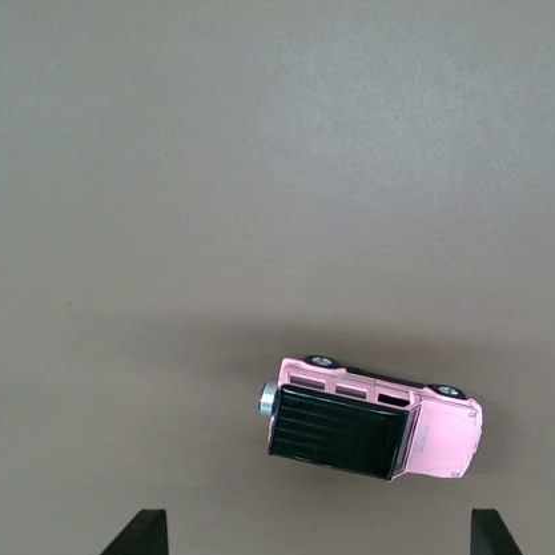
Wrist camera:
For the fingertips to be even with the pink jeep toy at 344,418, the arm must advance 110 millimeters.
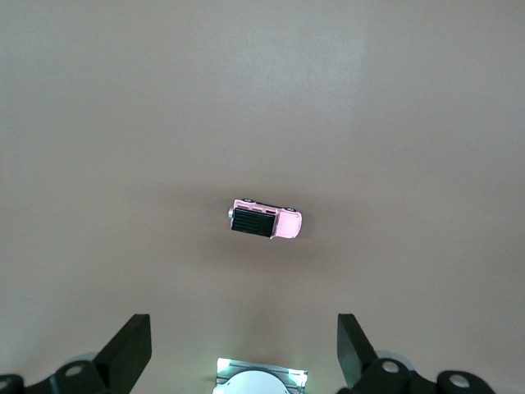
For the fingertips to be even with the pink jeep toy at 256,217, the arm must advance 381 millimeters.
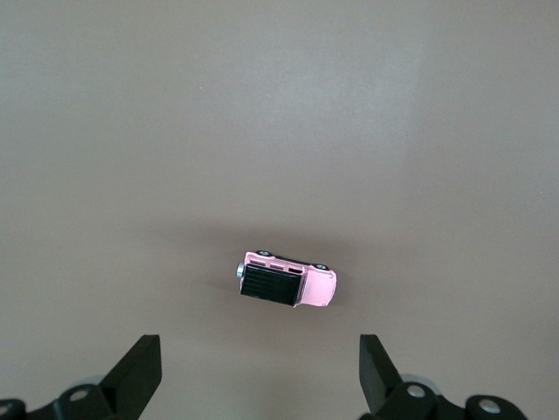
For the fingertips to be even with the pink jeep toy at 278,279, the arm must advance 250 millimeters.
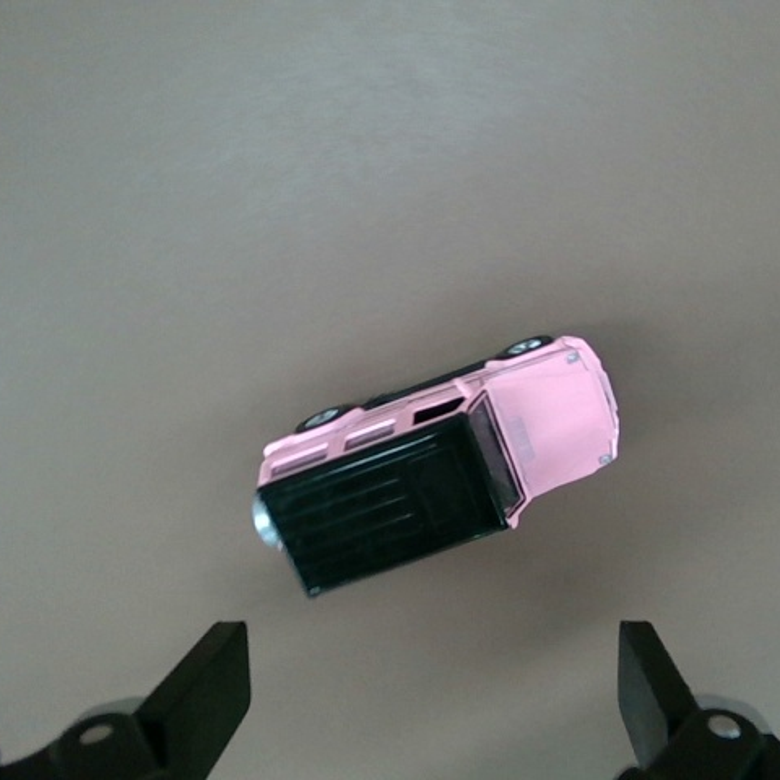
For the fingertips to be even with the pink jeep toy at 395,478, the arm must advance 34 millimeters.
